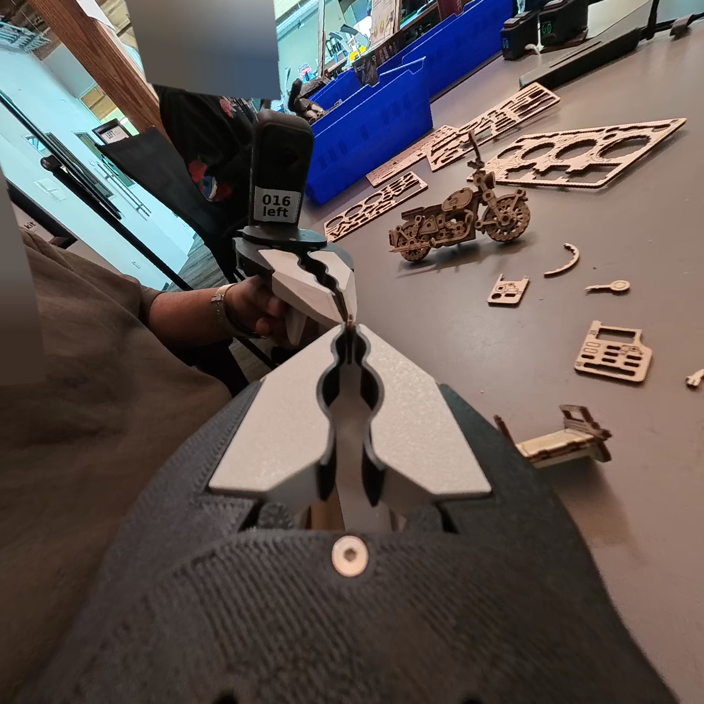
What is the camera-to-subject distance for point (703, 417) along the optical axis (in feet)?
0.424

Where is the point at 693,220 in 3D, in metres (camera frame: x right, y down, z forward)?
(0.220, -0.085, 0.191)

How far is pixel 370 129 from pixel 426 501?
64.9cm

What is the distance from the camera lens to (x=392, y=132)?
0.557 meters

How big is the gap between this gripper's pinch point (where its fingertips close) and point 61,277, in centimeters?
27.3

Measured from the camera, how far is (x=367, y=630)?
0.042 meters

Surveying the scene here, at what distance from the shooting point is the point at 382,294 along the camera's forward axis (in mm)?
304

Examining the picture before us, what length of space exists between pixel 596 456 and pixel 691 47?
1.655 feet

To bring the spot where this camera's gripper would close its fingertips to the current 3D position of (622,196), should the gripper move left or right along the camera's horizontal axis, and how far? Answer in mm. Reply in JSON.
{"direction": "right", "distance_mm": 213}

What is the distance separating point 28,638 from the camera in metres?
0.115

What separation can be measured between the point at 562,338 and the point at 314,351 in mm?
161

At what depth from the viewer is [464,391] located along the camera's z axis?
0.628 feet

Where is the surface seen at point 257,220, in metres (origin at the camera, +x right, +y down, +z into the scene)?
(-0.085, -0.118, 0.265)

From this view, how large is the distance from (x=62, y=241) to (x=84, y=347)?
0.595m

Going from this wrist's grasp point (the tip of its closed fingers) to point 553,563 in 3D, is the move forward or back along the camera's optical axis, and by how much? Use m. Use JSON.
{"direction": "back", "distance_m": 0.100}

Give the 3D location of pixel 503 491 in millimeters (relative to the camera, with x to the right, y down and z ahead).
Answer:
(33, 30, 64)

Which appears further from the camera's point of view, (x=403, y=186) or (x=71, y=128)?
(x=71, y=128)

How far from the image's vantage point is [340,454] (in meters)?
0.206

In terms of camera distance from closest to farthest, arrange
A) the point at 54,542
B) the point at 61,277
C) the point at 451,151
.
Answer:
the point at 54,542
the point at 61,277
the point at 451,151

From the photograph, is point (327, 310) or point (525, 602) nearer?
point (525, 602)

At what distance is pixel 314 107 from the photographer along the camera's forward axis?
0.938 m

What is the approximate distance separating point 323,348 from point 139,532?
7.2cm

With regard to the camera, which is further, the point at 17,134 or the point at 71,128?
the point at 71,128

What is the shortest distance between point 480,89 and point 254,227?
0.634 metres

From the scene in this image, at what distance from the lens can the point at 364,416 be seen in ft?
0.711

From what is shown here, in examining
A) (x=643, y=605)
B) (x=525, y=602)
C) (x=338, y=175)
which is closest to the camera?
(x=525, y=602)

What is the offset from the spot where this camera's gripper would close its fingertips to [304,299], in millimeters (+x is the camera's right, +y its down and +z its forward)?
(-29, -17, 27)
